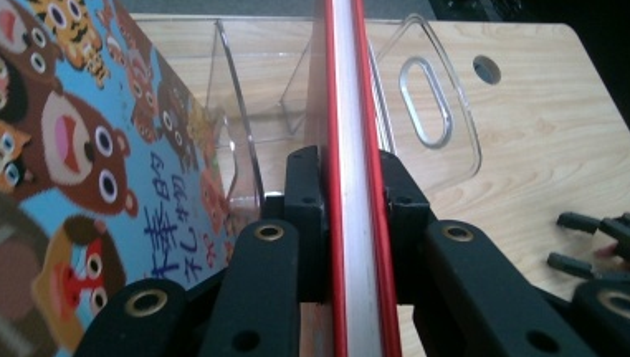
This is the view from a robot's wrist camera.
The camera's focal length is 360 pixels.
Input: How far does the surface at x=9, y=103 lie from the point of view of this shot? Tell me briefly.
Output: Measured from the camera, the surface at x=9, y=103 is 9.3 cm away.
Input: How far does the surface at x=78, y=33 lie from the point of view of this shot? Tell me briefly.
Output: Measured from the camera, the surface at x=78, y=33 is 13.5 cm away.
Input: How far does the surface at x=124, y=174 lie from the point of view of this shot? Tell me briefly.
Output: Measured from the camera, the surface at x=124, y=174 is 14.5 cm away.
